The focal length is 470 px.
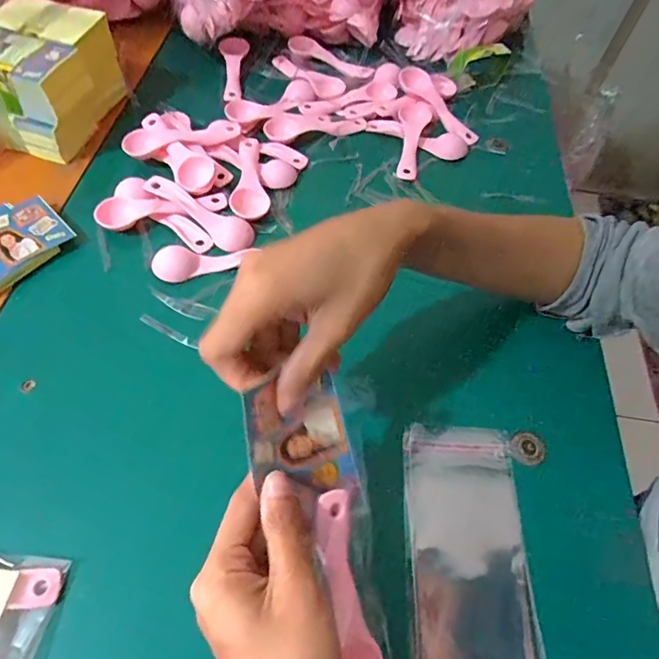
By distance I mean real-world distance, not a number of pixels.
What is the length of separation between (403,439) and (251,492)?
13.2 centimetres

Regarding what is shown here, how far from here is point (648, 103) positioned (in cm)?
65.9

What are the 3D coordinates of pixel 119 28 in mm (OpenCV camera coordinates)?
(-252, -361, 562)

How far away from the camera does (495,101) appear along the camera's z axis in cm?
55.9

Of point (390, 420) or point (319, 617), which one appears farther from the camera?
point (390, 420)

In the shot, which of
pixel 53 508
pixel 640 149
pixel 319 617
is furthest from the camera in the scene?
pixel 640 149

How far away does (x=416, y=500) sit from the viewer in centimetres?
31.2

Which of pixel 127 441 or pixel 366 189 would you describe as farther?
pixel 366 189

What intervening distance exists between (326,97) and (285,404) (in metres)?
0.415

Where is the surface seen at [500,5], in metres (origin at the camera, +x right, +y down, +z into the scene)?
(0.201, -0.381, 0.549)

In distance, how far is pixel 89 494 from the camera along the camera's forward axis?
313mm

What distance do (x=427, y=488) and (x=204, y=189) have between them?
1.066 feet

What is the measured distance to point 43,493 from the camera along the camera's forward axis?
30.8cm

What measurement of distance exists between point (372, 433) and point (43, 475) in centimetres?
22.3

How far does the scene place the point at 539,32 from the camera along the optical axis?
0.597 m

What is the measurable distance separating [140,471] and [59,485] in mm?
50

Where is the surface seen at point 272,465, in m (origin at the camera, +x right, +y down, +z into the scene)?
(-0.029, 0.069, 0.238)

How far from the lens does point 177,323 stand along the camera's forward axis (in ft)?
1.227

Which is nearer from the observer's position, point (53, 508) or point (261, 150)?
point (53, 508)

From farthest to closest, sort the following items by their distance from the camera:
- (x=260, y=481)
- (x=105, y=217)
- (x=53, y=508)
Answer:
(x=105, y=217)
(x=53, y=508)
(x=260, y=481)

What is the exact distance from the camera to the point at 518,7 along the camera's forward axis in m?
0.547

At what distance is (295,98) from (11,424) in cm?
42.1

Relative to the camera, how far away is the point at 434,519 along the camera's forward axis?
308mm
